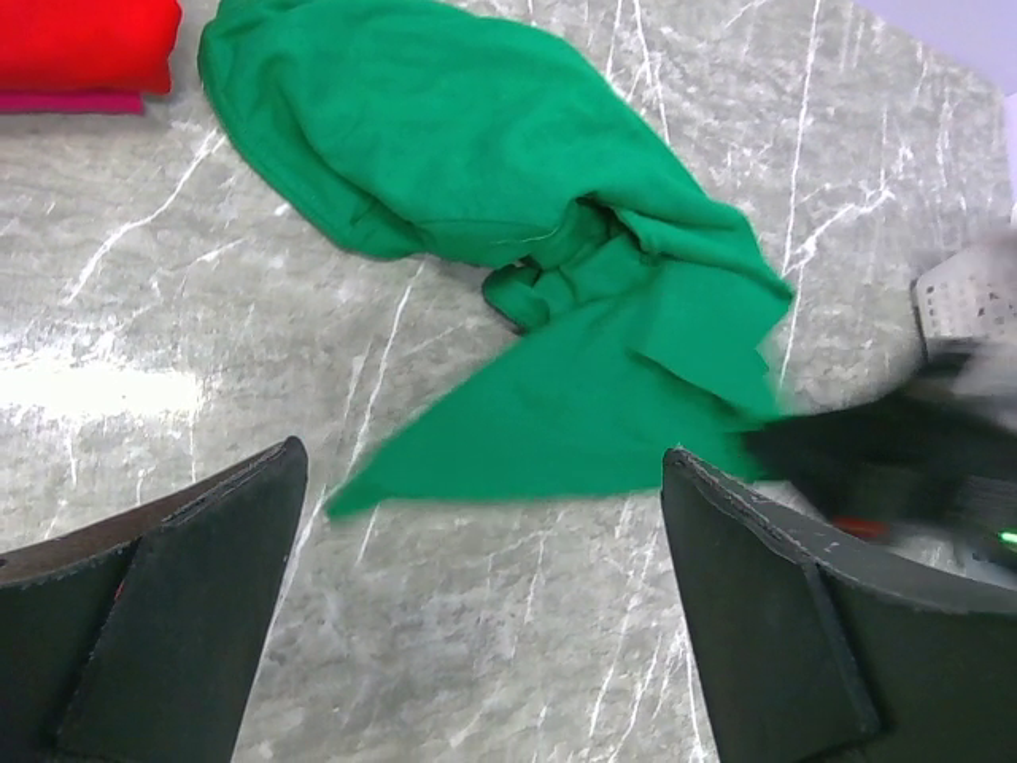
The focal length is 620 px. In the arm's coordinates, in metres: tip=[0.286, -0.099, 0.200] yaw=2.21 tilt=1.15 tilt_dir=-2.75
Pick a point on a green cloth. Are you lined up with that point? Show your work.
Green cloth: at (421, 126)
Going straight down, the gripper lands at: (317, 485)
Error right in the image ≈ 0.031 m
Error up in the image ≈ 0.186 m
Image right, in the arm's axes = (cos(yaw), sin(yaw)) = (cos(2.21), sin(2.21)) = (-0.597, 0.803)
Image up, in the arm's axes = (-sin(yaw), cos(yaw)) = (-0.803, -0.597)
Move = error right × image right + error up × image up = 0.031 × (-0.597, 0.803) + 0.186 × (-0.803, -0.597) = (-0.168, -0.086) m
Goal = tip + move = (0.286, -0.099) + (-0.168, -0.086) = (0.118, -0.185) m
Distance to move = √((-0.168)² + (-0.086)²) = 0.189 m
Lined up (within 0.02 m)? 0.189 ≥ 0.02, so no
